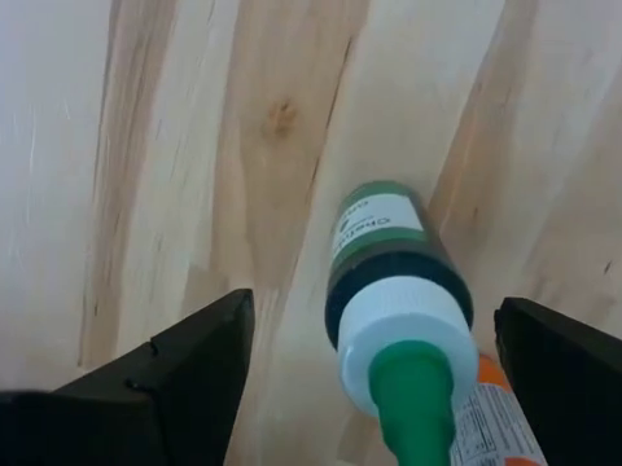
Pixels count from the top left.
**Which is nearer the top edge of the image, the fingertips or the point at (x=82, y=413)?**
The fingertips.

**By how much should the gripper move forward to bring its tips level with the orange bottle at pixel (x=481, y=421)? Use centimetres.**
Approx. 2 cm.

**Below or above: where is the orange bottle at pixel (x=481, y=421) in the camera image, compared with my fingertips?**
Below.

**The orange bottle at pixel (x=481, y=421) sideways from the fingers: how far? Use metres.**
Right: 0.04 m.

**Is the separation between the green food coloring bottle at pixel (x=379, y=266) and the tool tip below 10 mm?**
No.

